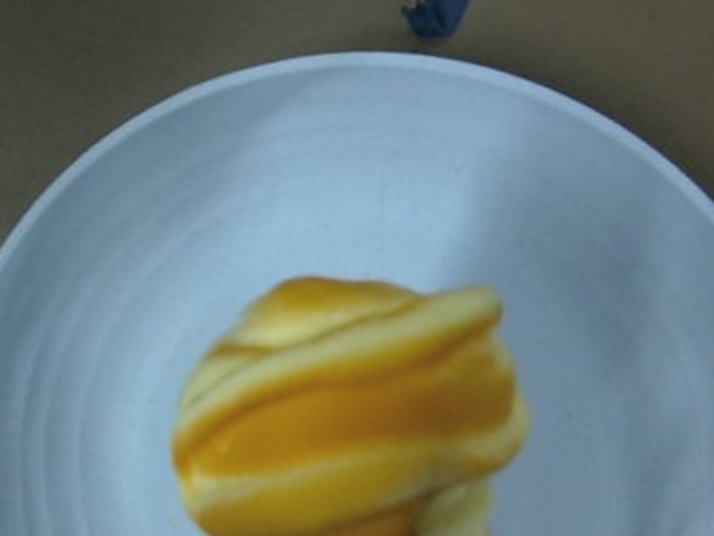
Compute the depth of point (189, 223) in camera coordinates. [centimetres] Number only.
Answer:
22.6
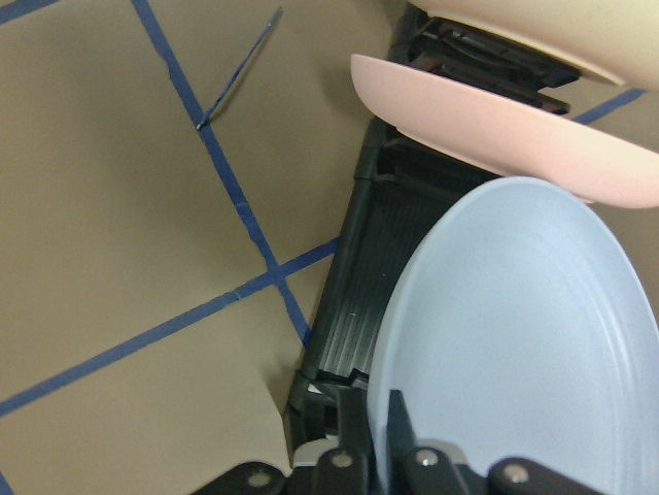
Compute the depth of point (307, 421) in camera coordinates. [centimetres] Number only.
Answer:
33.2
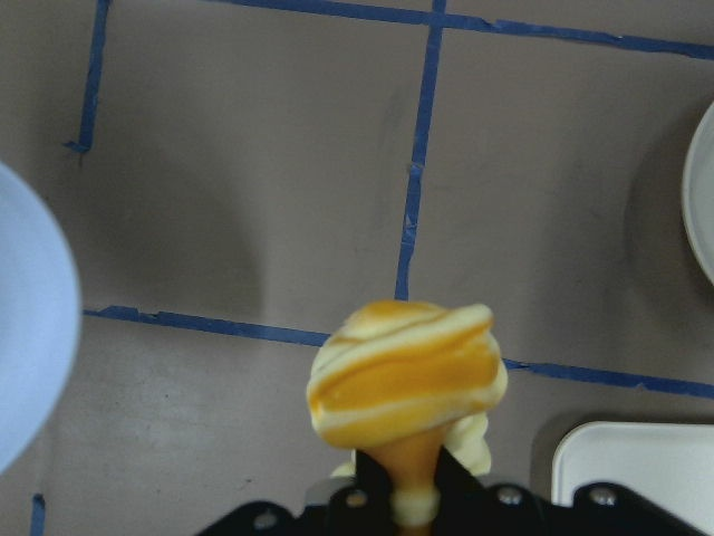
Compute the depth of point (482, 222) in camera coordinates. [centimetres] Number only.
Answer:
37.0
